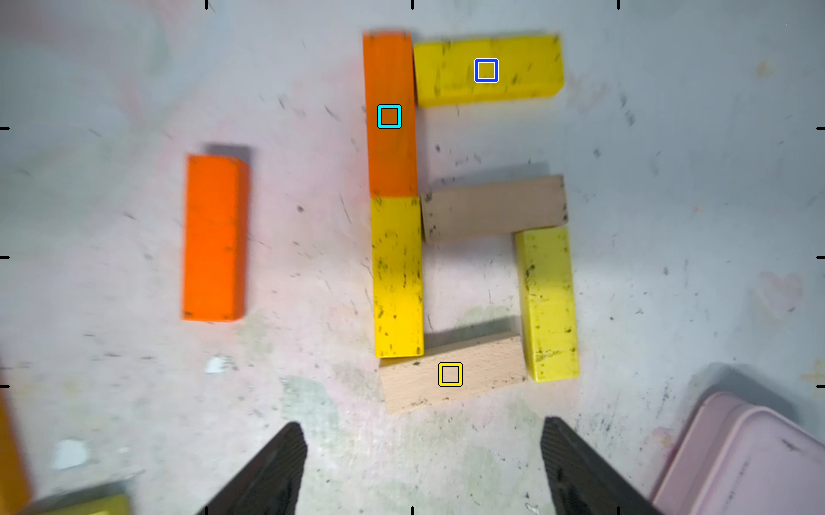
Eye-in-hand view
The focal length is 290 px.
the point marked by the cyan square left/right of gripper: left
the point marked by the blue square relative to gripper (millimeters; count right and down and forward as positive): (+40, -108, +141)
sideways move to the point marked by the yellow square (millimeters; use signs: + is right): +20
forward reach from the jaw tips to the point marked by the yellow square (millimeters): 68
